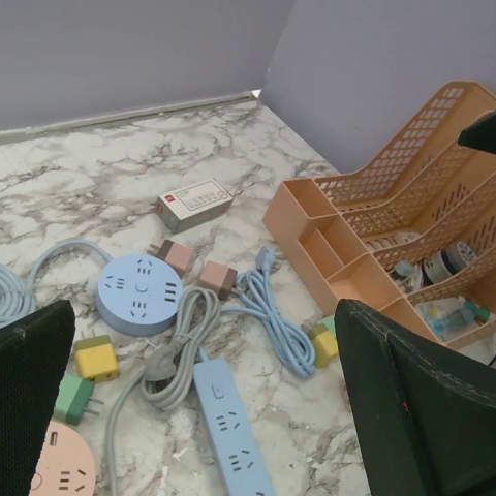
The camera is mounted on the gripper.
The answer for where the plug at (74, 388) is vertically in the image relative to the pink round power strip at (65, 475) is up.
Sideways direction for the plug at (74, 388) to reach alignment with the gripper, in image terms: right.
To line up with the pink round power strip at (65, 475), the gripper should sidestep left.
